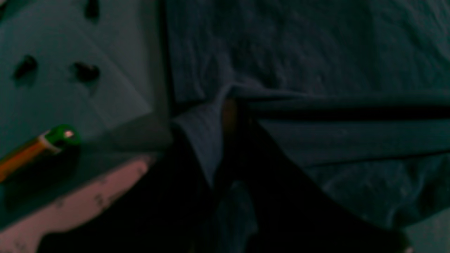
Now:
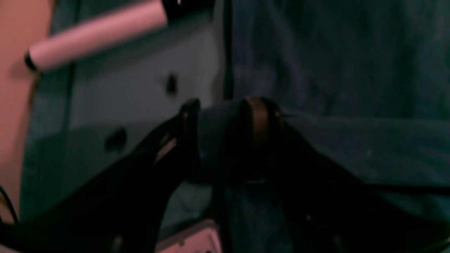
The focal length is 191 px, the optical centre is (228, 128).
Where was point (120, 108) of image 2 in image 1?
[47, 31]
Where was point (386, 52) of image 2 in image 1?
out of view
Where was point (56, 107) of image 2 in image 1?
out of view
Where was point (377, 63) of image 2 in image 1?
out of view
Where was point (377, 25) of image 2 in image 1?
out of view
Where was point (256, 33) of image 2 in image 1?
out of view
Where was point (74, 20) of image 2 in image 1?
out of view
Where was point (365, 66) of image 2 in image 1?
out of view
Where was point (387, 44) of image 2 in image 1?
out of view
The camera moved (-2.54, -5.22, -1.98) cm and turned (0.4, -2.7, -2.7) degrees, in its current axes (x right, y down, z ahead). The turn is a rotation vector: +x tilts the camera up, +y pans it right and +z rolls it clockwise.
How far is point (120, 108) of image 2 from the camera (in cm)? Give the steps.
Match in image 1: (47, 31)
Lens distortion: too large to triangulate
Depth by eye ~ 14.7 cm
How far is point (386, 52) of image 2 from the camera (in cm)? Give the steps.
Match in image 1: out of view, so can't triangulate
Depth by eye ~ 14.6 cm
